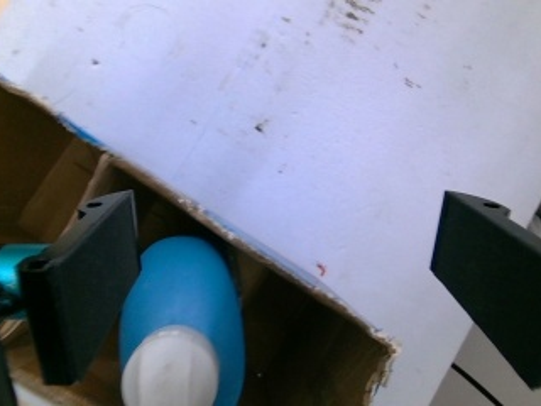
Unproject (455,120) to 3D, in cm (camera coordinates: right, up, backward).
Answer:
(17.0, 7.6, -34.5)

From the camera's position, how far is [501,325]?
3.22 inches

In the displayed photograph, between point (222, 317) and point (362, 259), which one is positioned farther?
point (362, 259)

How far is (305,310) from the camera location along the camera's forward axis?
1.029ft

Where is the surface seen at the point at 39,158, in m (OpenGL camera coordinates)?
(-0.185, 0.036, -0.284)

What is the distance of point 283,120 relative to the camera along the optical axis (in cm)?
32.8

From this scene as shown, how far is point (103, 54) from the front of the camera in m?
0.32

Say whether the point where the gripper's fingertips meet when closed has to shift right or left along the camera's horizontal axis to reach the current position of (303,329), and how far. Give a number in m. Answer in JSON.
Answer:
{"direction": "right", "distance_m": 0.021}

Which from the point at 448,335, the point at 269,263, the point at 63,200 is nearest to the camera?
the point at 269,263

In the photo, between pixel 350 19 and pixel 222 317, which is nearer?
pixel 222 317

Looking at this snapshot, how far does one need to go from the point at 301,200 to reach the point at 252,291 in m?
0.09

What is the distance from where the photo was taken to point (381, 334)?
0.16 m

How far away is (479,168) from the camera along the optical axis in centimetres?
34.5

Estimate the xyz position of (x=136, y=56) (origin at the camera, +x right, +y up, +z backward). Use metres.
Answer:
(-0.119, 0.129, -0.318)

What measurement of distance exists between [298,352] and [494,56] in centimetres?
32.1

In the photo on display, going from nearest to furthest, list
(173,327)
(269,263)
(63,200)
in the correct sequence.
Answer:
(173,327) → (269,263) → (63,200)

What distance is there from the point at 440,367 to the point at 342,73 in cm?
28.0

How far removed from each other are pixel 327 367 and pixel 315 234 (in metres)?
0.13

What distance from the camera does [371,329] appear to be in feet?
0.53

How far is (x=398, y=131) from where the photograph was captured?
0.34m

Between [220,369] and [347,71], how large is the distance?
0.931 ft

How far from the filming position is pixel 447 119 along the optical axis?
1.128 ft

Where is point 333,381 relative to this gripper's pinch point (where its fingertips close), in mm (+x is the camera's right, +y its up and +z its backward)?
(29, -88, -83)

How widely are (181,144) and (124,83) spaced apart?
0.07 metres

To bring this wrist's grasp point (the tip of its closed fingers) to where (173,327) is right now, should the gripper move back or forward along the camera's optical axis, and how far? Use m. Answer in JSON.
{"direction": "forward", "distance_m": 0.019}

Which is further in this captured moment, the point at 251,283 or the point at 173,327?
the point at 251,283

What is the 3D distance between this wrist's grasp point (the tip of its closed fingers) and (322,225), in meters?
0.22
